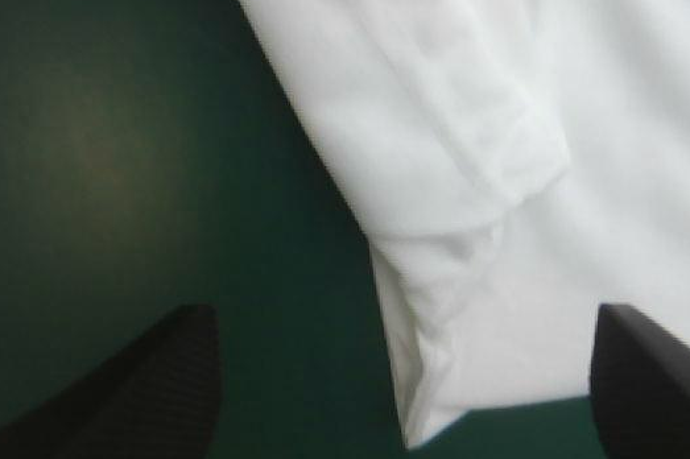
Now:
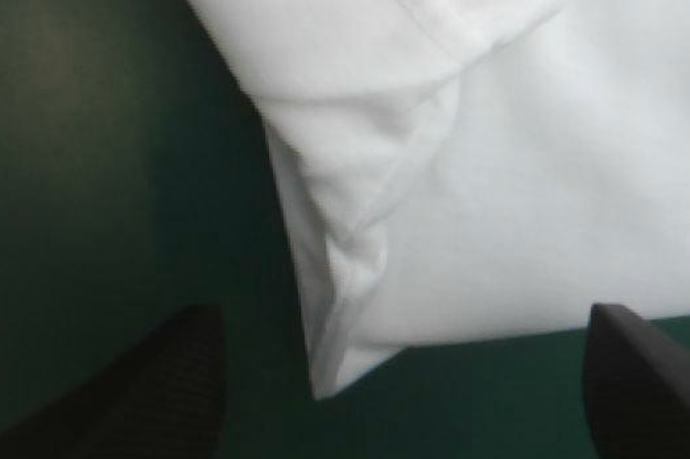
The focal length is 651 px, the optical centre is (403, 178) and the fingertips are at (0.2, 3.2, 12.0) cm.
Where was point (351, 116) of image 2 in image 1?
[434, 247]
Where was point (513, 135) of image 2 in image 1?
[542, 256]
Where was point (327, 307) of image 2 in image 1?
[417, 380]
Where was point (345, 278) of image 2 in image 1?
[429, 358]
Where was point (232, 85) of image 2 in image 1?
[360, 227]
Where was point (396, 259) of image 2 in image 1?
[462, 345]
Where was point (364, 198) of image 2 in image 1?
[442, 302]
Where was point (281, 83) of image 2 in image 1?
[390, 227]
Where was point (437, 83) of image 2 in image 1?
[489, 225]
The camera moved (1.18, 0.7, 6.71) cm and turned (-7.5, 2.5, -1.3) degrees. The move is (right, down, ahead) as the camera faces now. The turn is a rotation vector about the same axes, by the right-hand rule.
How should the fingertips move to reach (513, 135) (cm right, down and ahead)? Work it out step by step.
Same point in image 1: (542, 256)
Lens distortion: small
Without the rotation = (542, 256) rotated by (7.5, -2.5, 1.3) degrees = (511, 173)
Shift in y = 173 − 135 = 38 px
Pixels from centre = 173 − 178 = -5 px
Depth = (focal length × move down − pixels from centre × move ahead) / shift = (651 × 0.7 − (-5) × 6.71) / 38 = (455.7 − (-33.55)) / 38 = 489.25 / 38 = 12.9 cm
Right of the camera = (x − centre x) × depth / focal length = (513 − 403) × 12.9 / 651 = 2.2 cm
Down from the camera = (y − centre y) × depth / focal length = (135 − 178) × 12.9 / 651 = -0.9 cm
From the fingertips = (right, down, depth) − fingertips = (2.2, -0.9, 12.9) − (0.2, 3.2, 12.0) = (2.0, -4.1, 0.9) cm
If I closed now, would that point be between the fingertips? no
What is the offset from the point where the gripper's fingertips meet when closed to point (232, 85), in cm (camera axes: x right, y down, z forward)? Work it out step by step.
Same point in image 1: (360, 227)
Lens distortion: small
Without the rotation = (360, 227) rotated by (7.5, -2.5, 1.3) degrees = (331, 140)
Shift in x = 331 − 232 = 99 px
Pixels from centre = 331 − 403 = -72 px
Depth = (focal length × move right − pixels from centre × move ahead) / shift = (651 × 1.18 − (-72) × 6.71) / 99 = (768.18 − (-483.12)) / 99 = 1251.3 / 99 = 12.6 cm
Right of the camera = (x − centre x) × depth / focal length = (232 − 403) × 12.6 / 651 = -3.3 cm
Down from the camera = (y − centre y) × depth / focal length = (85 − 178) × 12.6 / 651 = -1.8 cm
From the fingertips = (right, down, depth) − fingertips = (-3.3, -1.8, 12.6) − (0.2, 3.2, 12.0) = (-3.5, -5.0, 0.6) cm
If I closed now, would that point be between the fingertips? no
